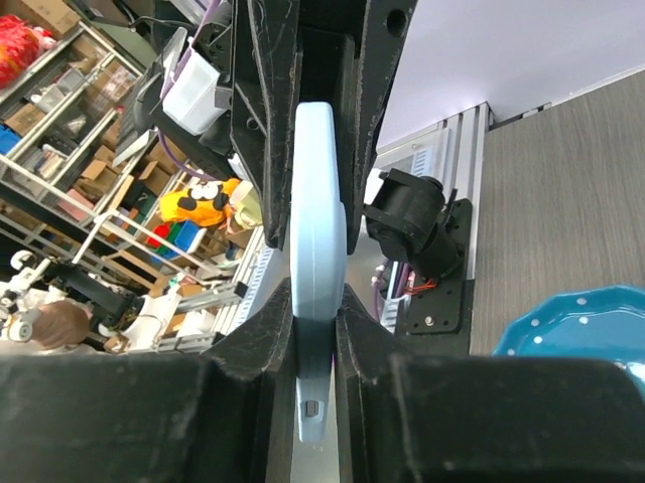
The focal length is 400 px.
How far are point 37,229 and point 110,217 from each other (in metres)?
0.772

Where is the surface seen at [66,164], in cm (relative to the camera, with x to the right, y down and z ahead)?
(-223.6, -66.4, 338.7)

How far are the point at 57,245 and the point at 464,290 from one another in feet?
12.967

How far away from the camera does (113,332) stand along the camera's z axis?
939mm

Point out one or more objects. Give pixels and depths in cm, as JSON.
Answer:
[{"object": "plate", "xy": [579, 337], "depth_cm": 34.7}, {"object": "worktop cluttered shelves", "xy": [71, 112], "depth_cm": 345.1}]

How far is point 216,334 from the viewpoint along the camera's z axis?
2.541 ft

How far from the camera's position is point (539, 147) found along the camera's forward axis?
517 millimetres

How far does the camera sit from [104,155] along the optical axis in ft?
11.716

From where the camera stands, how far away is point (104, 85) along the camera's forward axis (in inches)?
140.66

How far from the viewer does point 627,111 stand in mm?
458

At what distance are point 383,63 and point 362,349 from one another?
105 millimetres

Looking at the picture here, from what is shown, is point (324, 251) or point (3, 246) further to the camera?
point (3, 246)

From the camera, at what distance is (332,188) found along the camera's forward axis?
0.098m

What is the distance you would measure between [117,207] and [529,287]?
3.707 metres

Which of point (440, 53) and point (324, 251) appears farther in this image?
point (440, 53)

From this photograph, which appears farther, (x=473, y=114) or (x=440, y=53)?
(x=473, y=114)

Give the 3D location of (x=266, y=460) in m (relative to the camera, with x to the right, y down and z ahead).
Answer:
(-0.010, 0.038, 0.068)

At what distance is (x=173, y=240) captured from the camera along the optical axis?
2.807 metres
